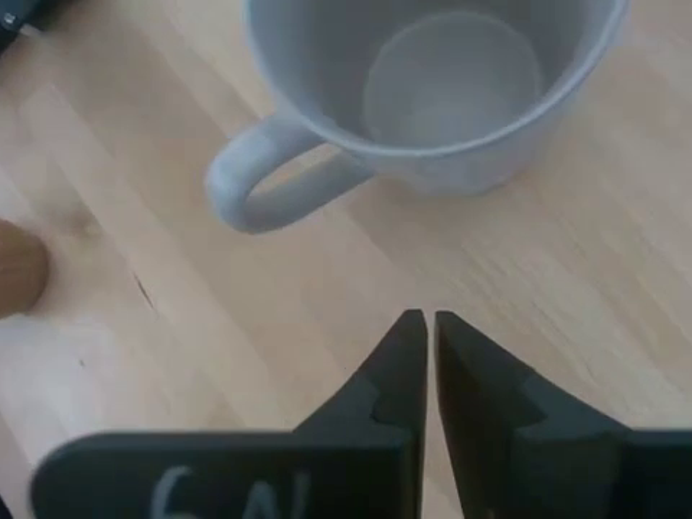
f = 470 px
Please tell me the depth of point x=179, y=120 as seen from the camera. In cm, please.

It's about 42.3 cm away.

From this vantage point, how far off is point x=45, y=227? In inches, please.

Depth: 18.0 in.

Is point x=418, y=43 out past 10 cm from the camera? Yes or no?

yes

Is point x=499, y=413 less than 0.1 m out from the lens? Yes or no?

yes

